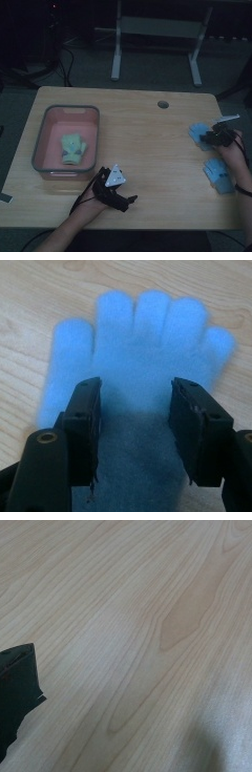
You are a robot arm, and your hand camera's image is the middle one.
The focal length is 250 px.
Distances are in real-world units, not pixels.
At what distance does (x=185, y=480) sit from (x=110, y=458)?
0.098ft

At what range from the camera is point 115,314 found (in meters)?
0.129

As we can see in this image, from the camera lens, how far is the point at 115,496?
82 mm

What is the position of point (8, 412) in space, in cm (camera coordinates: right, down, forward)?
(-5.5, 1.2, 11.1)

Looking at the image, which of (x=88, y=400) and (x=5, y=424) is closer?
(x=88, y=400)

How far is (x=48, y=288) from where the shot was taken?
0.465 feet

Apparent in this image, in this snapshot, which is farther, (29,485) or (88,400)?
(88,400)

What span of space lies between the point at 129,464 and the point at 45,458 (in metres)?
0.036

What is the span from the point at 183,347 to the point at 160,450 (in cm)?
4.6

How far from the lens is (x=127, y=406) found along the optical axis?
0.096 meters

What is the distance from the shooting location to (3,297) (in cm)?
13.7

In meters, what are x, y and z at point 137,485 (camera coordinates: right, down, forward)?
(0.004, 0.034, 0.084)

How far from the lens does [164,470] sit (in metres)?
0.088

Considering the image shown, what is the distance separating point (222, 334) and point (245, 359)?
0.060 feet

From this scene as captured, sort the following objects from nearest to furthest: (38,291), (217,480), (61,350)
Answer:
(217,480), (61,350), (38,291)

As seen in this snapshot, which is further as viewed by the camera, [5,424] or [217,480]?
[5,424]

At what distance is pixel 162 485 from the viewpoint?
86 mm

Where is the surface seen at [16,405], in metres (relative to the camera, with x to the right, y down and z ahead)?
(-0.052, 0.009, 0.112)

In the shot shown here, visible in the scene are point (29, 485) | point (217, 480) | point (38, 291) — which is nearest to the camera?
point (29, 485)

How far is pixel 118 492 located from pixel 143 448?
0.69 inches

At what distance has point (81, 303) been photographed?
13.9cm

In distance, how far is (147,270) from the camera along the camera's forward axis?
15.4 cm
